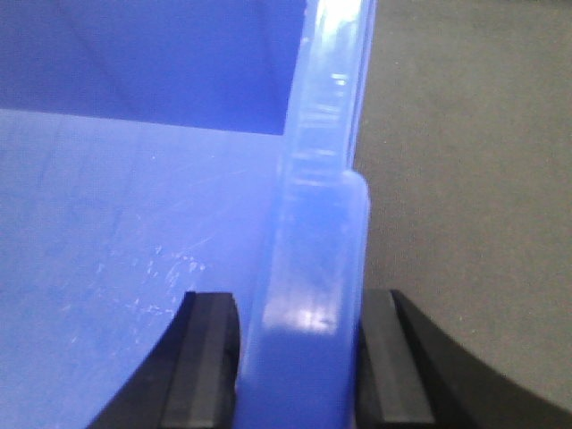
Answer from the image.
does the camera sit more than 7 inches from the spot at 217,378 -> No
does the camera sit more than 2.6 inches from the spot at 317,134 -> Yes
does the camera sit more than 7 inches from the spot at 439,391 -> No
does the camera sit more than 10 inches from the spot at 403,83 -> Yes
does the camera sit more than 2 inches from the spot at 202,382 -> Yes
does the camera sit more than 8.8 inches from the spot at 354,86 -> No
